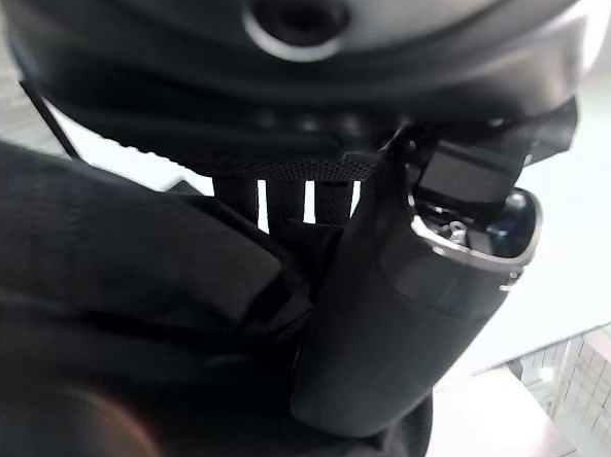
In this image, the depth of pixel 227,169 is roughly 8.9 centimetres.
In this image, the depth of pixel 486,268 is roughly 5.7 centimetres.
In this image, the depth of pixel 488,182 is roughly 6.2 centimetres.
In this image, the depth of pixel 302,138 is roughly 6.4 centimetres.
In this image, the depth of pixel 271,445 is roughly 10.0 centimetres.
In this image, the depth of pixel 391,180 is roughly 7.3 centimetres.
